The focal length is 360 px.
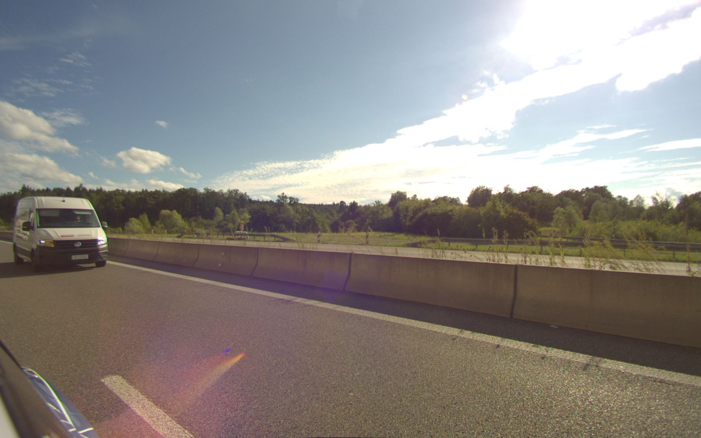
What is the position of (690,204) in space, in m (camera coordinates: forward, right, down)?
(70.38, 66.85, -2.46)

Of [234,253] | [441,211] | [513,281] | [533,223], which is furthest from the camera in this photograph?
[441,211]

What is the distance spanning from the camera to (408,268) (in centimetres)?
710

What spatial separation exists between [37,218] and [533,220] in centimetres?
3893

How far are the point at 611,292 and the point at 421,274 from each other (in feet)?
9.48

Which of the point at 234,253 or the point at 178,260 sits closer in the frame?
the point at 234,253

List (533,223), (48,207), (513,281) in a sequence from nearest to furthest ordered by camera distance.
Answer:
(513,281), (48,207), (533,223)

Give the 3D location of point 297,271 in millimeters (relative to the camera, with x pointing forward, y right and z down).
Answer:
(9233, -1220, 1325)

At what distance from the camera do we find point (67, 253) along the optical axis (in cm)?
1288

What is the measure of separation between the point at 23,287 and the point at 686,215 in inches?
3695

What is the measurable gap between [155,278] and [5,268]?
7.83 meters

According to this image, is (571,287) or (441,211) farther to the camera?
(441,211)

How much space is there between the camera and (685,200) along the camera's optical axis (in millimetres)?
71216

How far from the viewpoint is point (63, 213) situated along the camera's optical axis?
14.1 m

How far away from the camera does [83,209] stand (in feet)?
48.0

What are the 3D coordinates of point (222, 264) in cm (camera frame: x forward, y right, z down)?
(1151, -388, 142)

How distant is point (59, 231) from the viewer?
13.2 m

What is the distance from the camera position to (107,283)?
379 inches

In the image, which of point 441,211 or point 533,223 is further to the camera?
point 441,211

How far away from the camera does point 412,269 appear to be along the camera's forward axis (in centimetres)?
707

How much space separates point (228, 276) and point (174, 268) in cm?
356

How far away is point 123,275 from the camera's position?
1120 centimetres

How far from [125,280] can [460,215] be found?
35.7m
